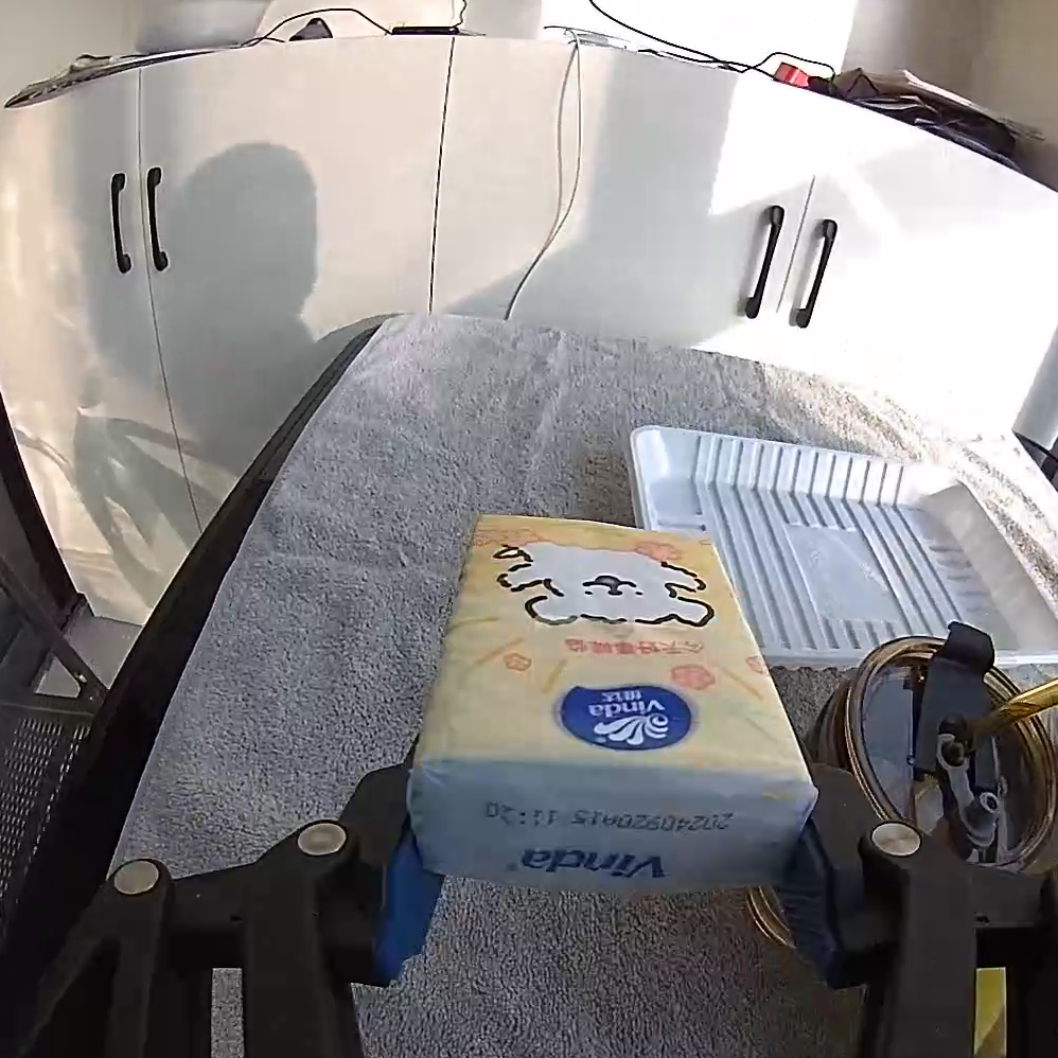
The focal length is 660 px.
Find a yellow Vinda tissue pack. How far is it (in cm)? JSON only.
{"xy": [604, 707], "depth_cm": 8.4}
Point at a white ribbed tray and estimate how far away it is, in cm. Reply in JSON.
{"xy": [831, 548], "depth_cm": 41.0}
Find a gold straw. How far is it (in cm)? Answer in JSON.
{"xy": [1054, 694], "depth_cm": 14.7}
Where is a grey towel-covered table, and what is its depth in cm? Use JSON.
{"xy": [439, 461], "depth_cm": 41.6}
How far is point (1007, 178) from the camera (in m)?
0.550
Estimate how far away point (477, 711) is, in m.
0.082
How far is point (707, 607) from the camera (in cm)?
10.8
